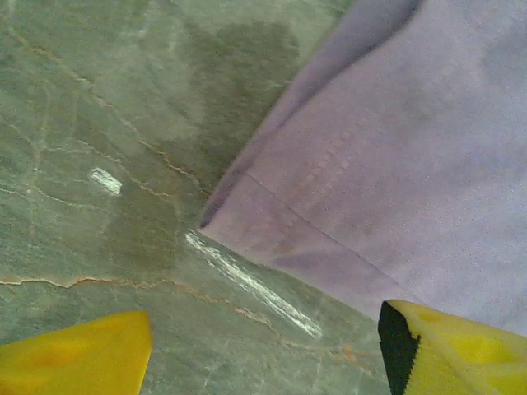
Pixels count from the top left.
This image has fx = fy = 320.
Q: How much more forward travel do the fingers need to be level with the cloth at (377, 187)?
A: around 0.025 meters
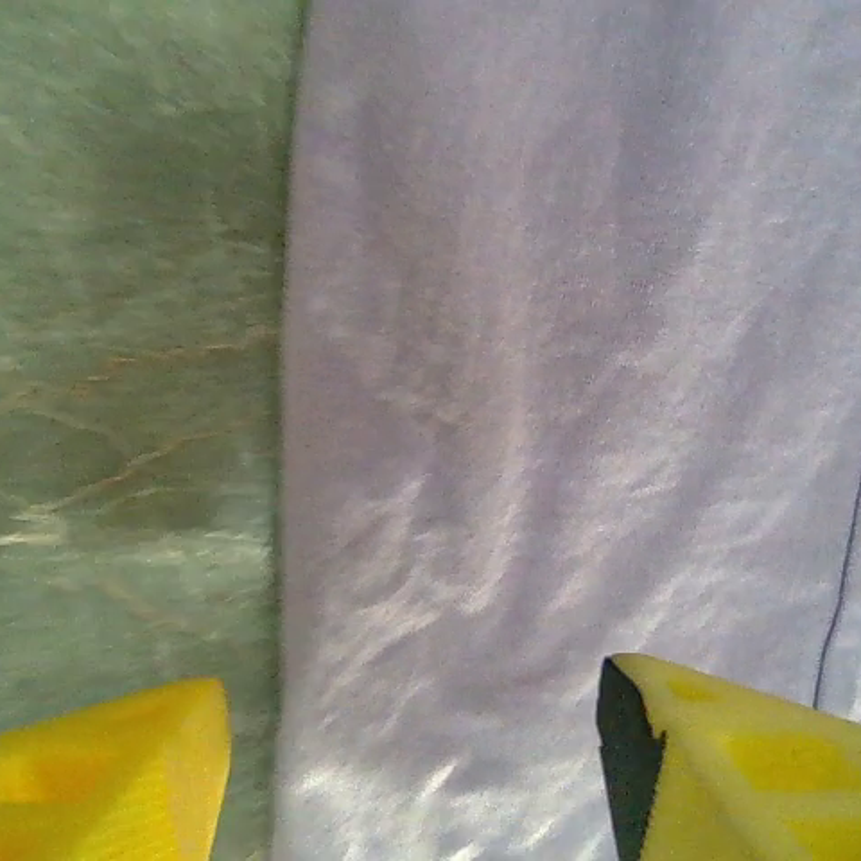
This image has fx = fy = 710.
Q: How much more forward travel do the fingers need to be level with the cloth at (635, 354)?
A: around 0.051 meters
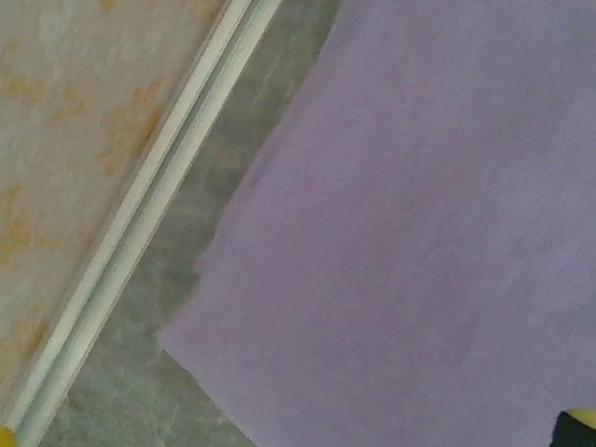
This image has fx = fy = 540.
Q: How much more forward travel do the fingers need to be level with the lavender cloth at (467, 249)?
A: around 0.123 meters
